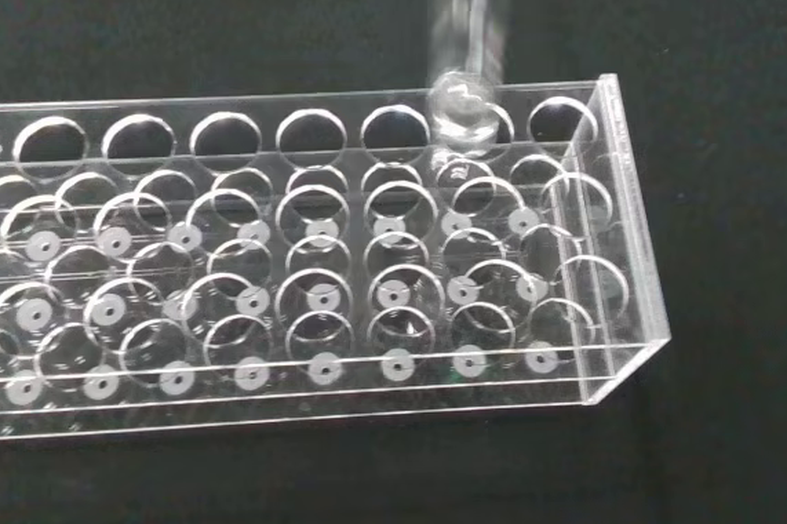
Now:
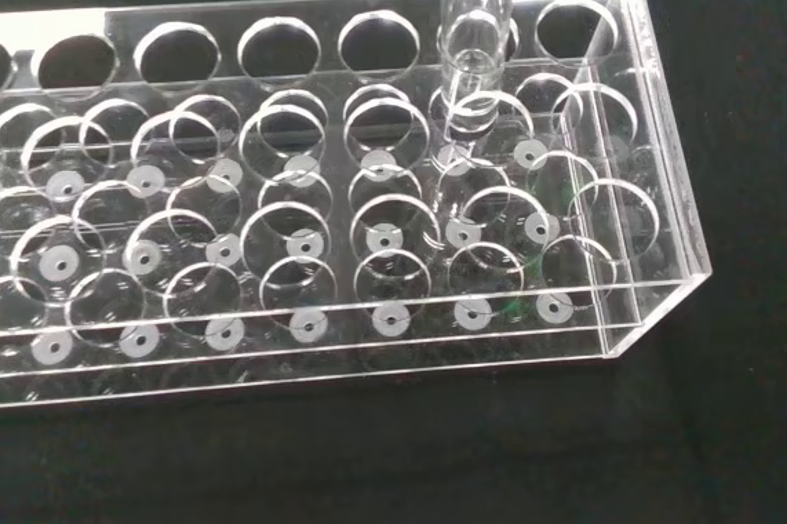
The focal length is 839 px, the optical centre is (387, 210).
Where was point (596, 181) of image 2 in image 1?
[578, 255]
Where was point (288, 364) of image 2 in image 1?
[307, 404]
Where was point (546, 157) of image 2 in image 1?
[536, 229]
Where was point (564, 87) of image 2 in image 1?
[553, 168]
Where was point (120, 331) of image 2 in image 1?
[162, 373]
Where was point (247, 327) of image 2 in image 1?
[272, 370]
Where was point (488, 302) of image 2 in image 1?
[483, 356]
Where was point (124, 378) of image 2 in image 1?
[162, 412]
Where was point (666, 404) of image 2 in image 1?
[638, 450]
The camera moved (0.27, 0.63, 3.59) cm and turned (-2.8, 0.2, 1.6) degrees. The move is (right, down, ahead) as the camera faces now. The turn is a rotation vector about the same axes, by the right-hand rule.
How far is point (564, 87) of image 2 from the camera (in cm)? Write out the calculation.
Match in image 1: (553, 168)
Lens distortion: small
Without the rotation = (553, 168) rotated by (2.8, -0.2, -1.6) degrees = (549, 122)
Disparity in y = 122 - 87 = 35 px
Pixels from centre = 122 - 210 = -88 px
Depth = (focal length * move down - pixels from centre * move ahead) / disparity = (839 * 0.63 - (-88) * 3.59) / 35 = (528.57 - (-315.92)) / 35 = 844.49 / 35 = 24.1 cm
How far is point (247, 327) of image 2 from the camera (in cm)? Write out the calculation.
Match in image 1: (272, 370)
Lens distortion: small
Without the rotation = (272, 370) rotated by (2.8, -0.2, -1.6) degrees = (274, 331)
Disparity in x = 274 - 247 = 27 px
Pixels from centre = 274 - 387 = -113 px
Depth = (focal length * move right - pixels from centre * move ahead) / disparity = (839 * 0.27 - (-113) * 3.59) / 27 = (226.53 - (-405.67)) / 27 = 632.2 / 27 = 23.4 cm
